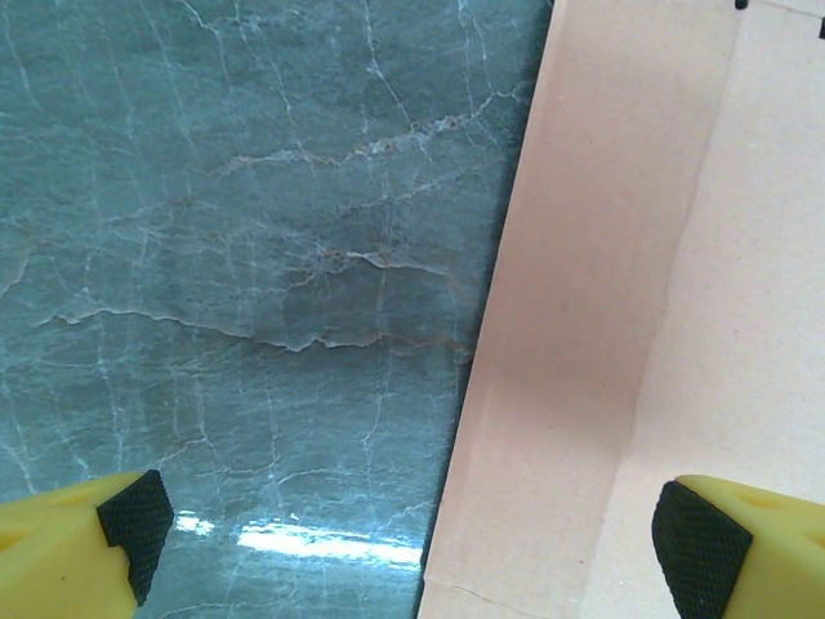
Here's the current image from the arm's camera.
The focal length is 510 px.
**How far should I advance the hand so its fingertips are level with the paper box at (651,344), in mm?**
I'd say 46 millimeters.

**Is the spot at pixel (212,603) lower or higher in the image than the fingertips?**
The spot at pixel (212,603) is lower in the image.

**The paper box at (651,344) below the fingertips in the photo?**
No.

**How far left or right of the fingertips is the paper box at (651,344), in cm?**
It's 6.2 centimeters to the right.

